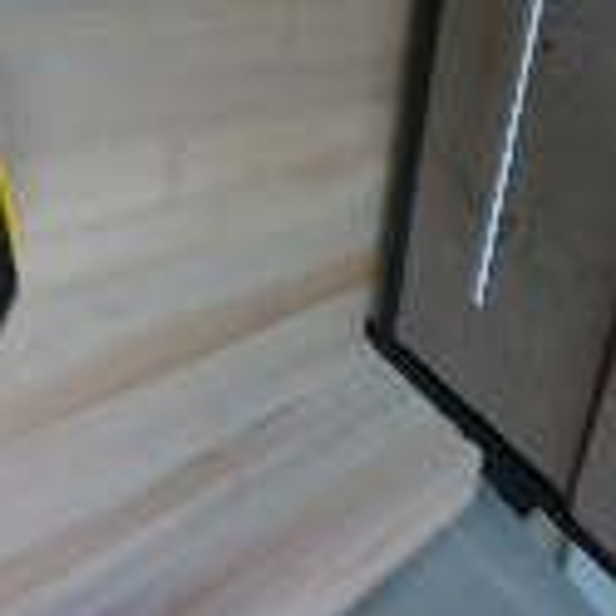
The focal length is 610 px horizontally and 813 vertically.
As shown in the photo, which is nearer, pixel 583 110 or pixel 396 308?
pixel 583 110

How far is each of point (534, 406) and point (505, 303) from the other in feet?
0.225

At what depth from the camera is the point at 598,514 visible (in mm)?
478

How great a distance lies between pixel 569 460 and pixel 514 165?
7.22 inches

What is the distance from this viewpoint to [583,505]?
487 millimetres

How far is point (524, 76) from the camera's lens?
45.1 cm

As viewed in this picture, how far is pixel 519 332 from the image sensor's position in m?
0.509

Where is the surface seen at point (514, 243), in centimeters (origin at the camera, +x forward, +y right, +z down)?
(49.7, 16.8, -3.9)

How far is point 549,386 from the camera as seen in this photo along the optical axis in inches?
19.60

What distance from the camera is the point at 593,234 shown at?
449 mm

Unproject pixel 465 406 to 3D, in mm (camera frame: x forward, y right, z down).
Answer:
(564, 146, 68)

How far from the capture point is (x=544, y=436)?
50.9 centimetres

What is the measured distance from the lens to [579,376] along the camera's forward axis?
478 mm

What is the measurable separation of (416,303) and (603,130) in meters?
0.209

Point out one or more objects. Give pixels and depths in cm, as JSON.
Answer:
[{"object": "thin silver bar handle", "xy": [510, 155], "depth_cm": 47.5}]

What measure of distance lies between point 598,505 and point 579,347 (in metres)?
0.093
